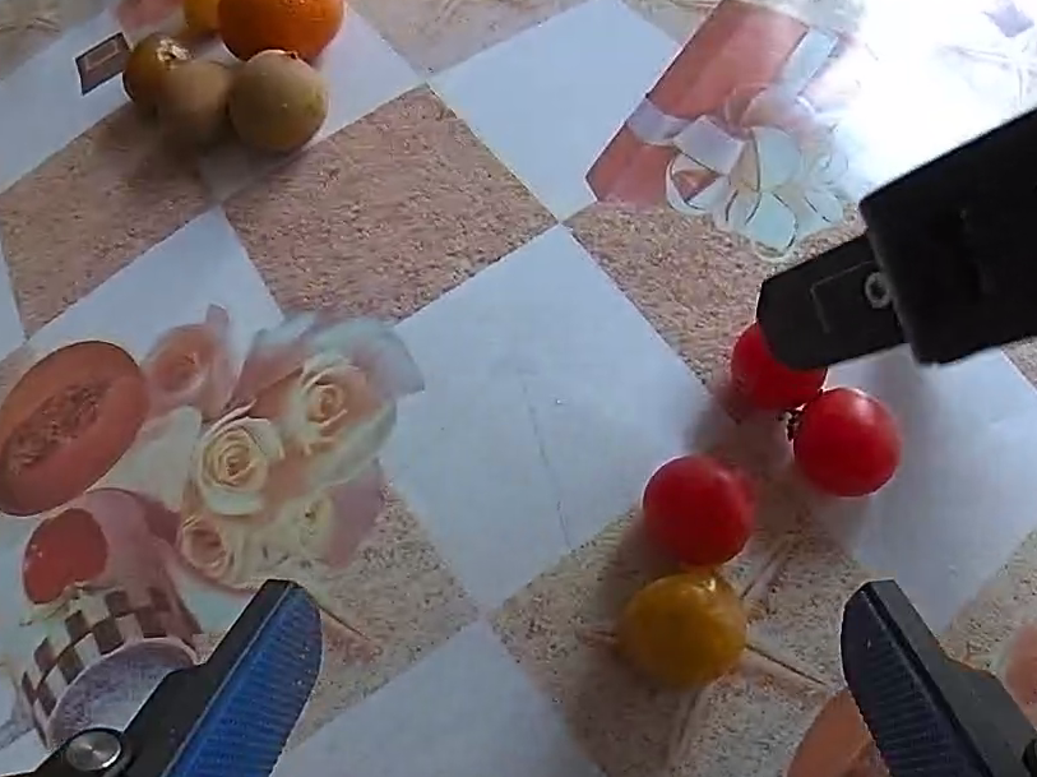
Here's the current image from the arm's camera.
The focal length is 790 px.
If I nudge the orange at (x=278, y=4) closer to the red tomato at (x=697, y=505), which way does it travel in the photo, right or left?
right
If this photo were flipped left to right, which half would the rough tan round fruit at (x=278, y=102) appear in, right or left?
right
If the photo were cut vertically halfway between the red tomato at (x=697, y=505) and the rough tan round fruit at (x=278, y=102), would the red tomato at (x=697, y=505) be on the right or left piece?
right
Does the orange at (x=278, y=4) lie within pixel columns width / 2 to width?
no
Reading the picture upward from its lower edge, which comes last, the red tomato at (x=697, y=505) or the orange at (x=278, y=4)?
the orange
